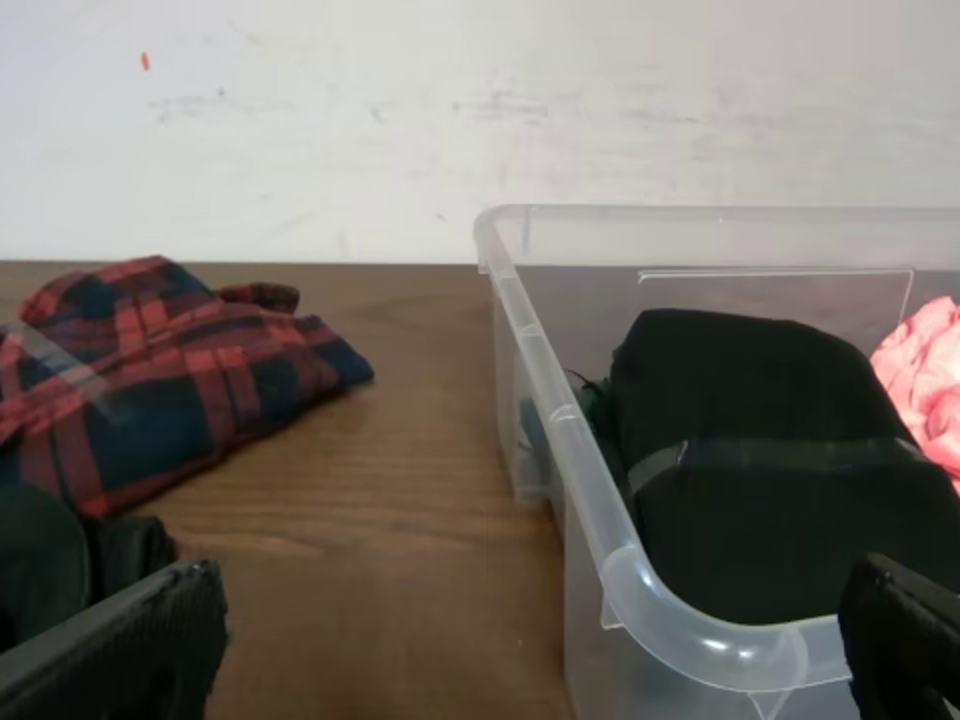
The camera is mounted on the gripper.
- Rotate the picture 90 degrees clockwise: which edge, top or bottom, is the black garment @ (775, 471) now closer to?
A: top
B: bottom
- B
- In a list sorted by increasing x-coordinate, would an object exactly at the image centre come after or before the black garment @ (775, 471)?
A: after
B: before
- B
